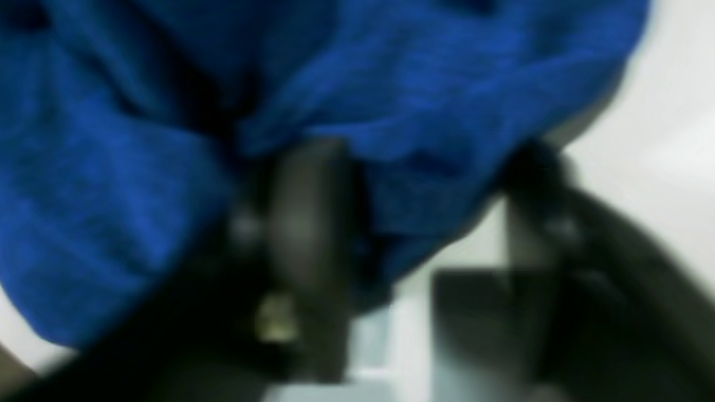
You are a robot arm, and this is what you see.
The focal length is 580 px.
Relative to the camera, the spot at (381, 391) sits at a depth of 13.4 centimetres.
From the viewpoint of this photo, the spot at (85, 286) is 13.5 centimetres away.
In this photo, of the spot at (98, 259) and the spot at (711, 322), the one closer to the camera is the spot at (711, 322).
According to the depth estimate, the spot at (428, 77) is 11.0 centimetres from the camera.
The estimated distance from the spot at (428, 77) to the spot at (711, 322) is 6.7 centimetres.
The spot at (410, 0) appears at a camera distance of 11.1 centimetres.
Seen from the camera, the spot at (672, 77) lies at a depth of 10.5 centimetres.
